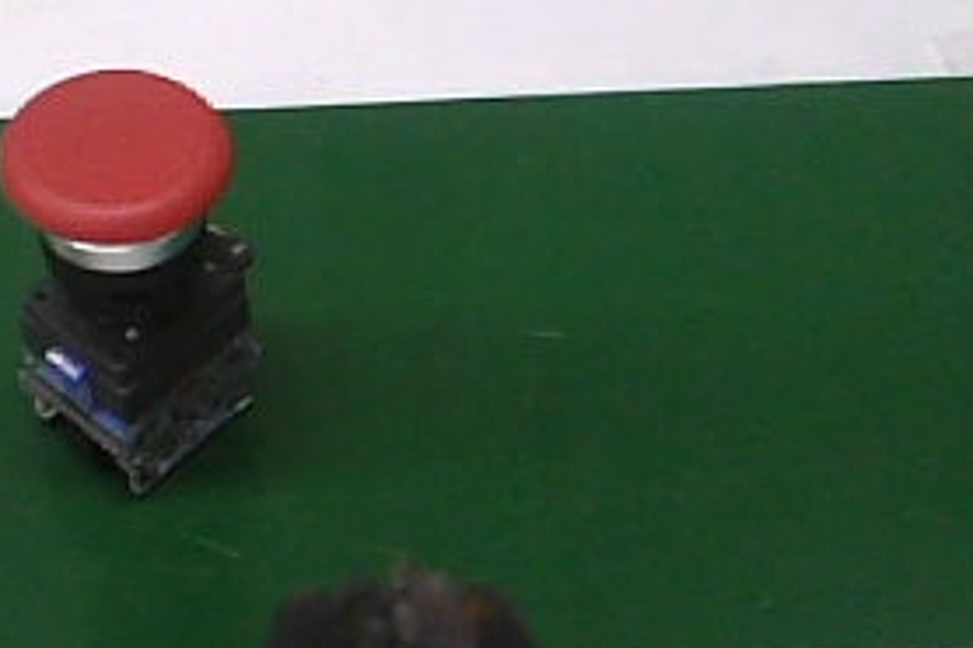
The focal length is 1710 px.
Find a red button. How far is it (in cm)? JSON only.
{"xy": [117, 159], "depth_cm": 27.6}
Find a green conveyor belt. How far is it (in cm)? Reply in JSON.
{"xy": [733, 373], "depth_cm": 34.6}
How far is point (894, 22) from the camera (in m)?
0.514
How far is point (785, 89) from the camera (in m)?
0.399
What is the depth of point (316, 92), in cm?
49.0
